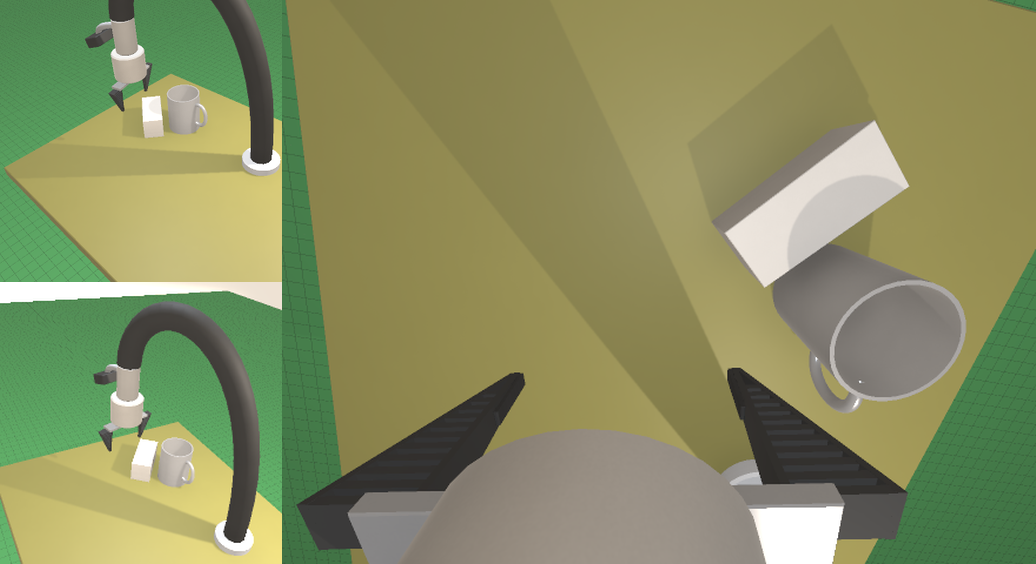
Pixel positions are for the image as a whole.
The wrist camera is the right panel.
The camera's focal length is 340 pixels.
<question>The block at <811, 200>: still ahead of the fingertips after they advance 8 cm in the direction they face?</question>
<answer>yes</answer>
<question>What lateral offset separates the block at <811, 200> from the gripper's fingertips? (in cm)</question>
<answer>right 12.1 cm</answer>
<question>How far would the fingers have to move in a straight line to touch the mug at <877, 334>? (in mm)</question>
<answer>244 mm</answer>
